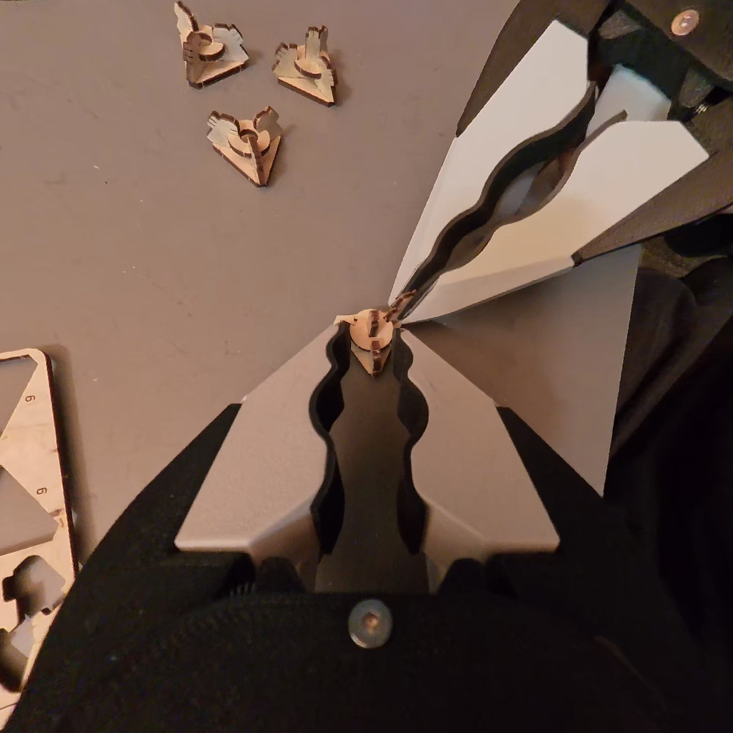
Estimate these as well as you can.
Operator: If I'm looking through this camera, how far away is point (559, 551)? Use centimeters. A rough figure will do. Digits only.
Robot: 6
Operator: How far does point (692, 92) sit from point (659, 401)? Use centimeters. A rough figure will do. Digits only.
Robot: 22
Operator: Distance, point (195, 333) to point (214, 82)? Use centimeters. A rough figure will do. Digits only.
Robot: 12
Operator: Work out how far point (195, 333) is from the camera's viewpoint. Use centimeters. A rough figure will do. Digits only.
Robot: 15
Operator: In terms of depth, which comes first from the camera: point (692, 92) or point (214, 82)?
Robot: point (692, 92)
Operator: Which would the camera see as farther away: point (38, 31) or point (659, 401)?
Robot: point (659, 401)
